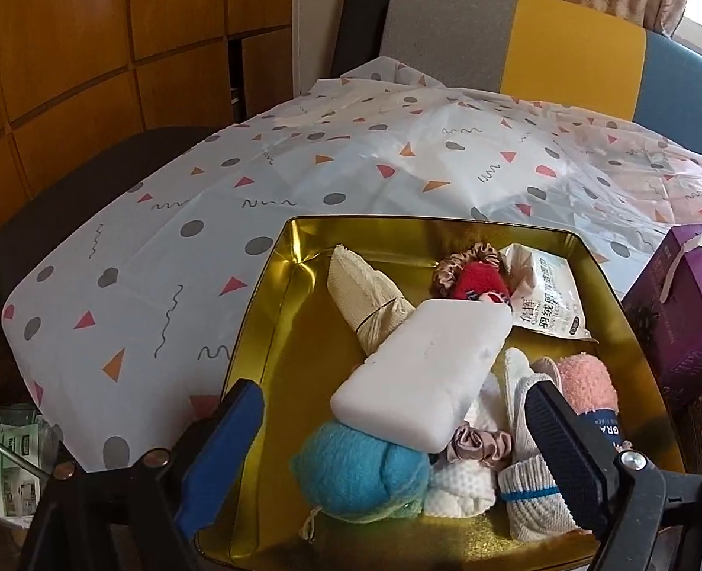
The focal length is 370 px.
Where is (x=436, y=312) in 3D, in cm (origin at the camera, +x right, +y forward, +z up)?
(4.7, 19.8, -1.5)

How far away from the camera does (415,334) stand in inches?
7.28

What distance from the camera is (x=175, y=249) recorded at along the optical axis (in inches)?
14.93

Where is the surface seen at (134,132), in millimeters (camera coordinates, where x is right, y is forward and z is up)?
(-609, 811, 411)

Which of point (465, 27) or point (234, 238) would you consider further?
point (465, 27)

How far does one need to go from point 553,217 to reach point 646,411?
0.992ft

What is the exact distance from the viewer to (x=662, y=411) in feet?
0.530

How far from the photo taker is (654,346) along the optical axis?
19.4 centimetres

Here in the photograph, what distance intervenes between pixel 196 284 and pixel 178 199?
197 mm

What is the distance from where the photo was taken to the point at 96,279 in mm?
346

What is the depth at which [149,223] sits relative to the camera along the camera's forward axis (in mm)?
422

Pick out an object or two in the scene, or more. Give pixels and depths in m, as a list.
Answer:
- white sponge (426,371): 0.156 m
- patterned tablecloth (171,222): 0.421 m
- gold tin (273,317): 0.287 m

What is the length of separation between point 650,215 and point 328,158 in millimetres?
559

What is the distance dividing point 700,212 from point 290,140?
753 millimetres

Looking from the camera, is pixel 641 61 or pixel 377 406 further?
pixel 641 61

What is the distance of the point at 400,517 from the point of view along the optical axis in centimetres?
17.7

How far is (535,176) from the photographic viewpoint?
481 millimetres

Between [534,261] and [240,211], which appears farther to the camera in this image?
[240,211]
